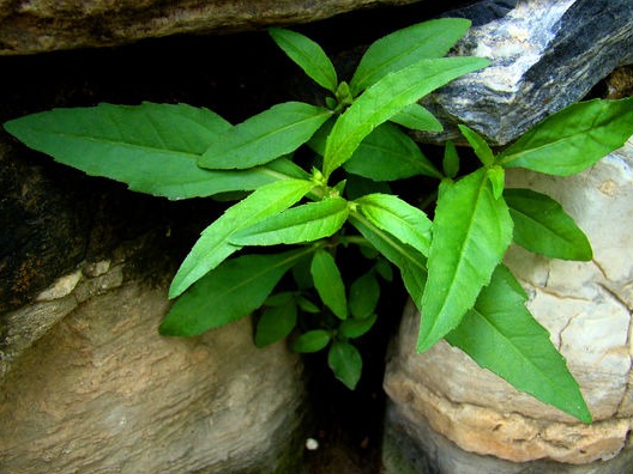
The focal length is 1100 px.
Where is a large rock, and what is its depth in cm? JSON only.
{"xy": [615, 350], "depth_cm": 45.2}
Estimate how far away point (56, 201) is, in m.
0.40
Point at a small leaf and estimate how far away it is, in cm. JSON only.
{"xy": [460, 254], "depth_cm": 37.6}
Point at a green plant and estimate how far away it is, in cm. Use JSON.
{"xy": [355, 205], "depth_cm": 39.7}
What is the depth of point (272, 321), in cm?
48.9
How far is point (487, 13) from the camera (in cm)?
40.8
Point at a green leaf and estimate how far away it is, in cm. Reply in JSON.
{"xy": [136, 146], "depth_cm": 40.5}
